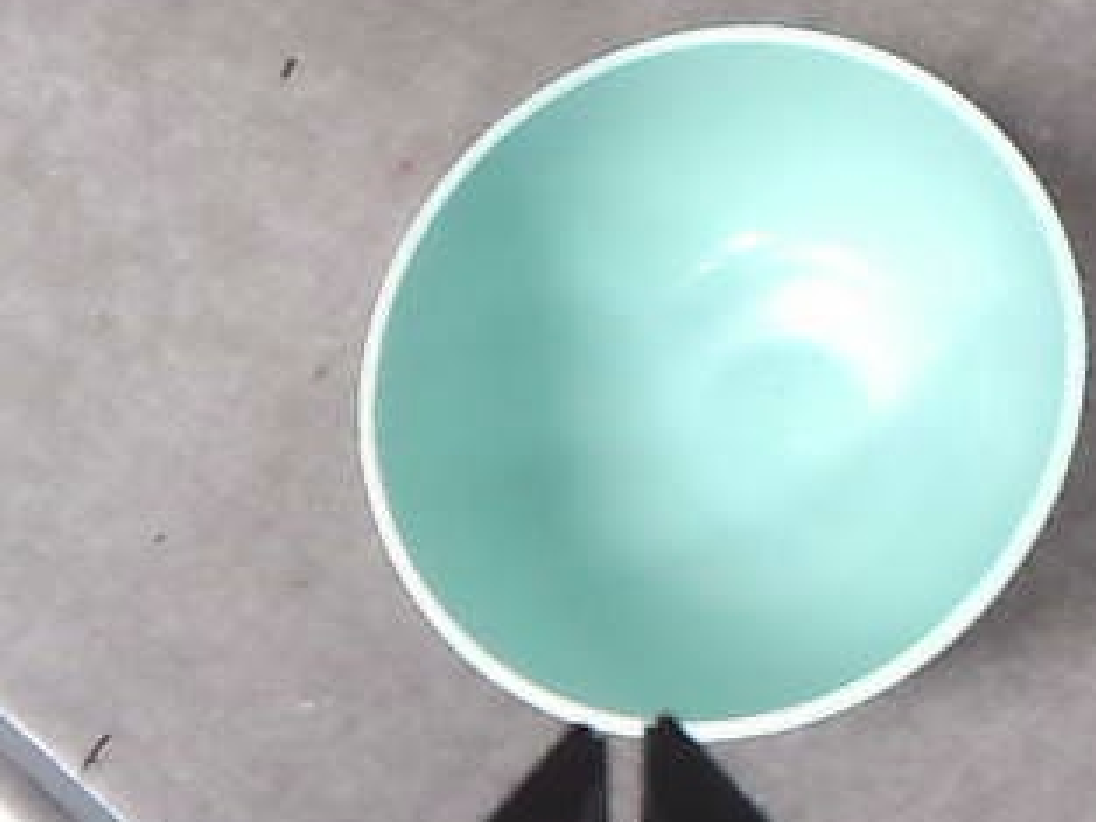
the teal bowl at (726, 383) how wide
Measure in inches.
roughly 4.6 inches

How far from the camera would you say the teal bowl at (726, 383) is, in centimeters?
roughly 30.3 centimeters

